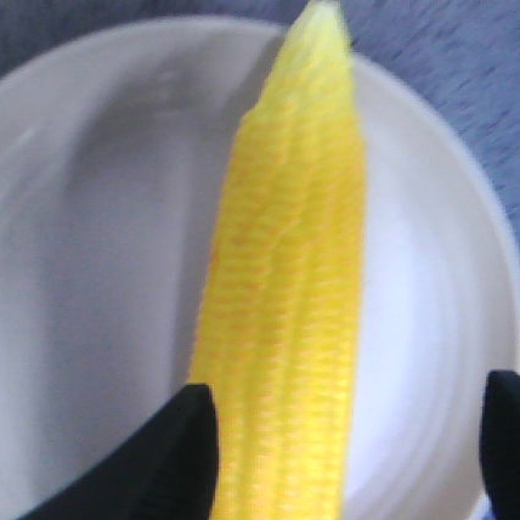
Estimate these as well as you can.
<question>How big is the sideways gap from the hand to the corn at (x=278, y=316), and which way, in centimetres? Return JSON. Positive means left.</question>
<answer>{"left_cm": 1.9}</answer>
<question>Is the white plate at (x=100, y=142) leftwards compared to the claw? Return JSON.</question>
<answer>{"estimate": true}</answer>
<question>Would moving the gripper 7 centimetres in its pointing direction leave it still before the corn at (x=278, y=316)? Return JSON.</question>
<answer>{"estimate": false}</answer>
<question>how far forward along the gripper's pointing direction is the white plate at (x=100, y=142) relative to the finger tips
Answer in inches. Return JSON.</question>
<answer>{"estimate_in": 3.5}</answer>
